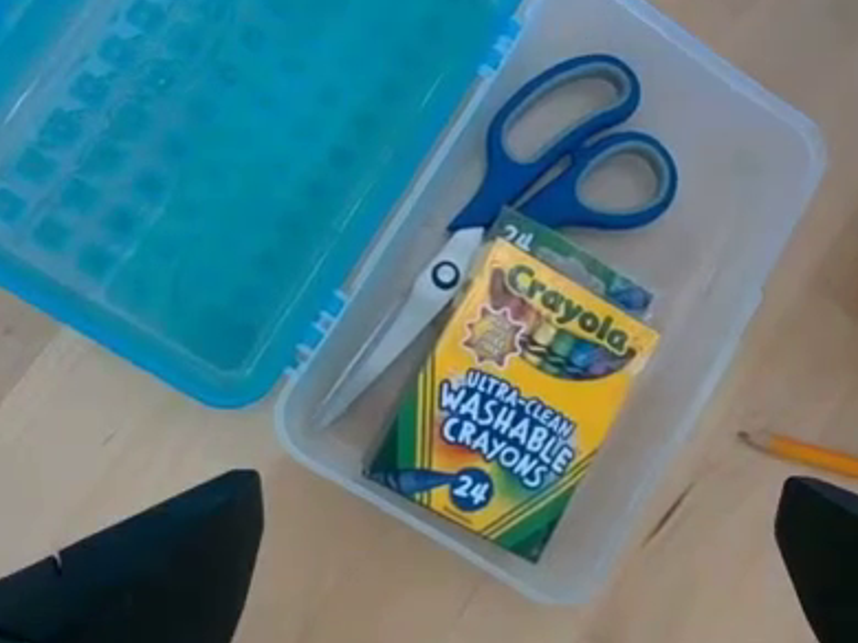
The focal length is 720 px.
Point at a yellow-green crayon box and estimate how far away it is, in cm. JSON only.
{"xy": [513, 395], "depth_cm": 25.6}
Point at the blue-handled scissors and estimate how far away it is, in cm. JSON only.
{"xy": [548, 166], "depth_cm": 29.0}
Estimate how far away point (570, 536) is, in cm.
29.6
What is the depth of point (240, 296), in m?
0.271
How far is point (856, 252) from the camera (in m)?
0.326
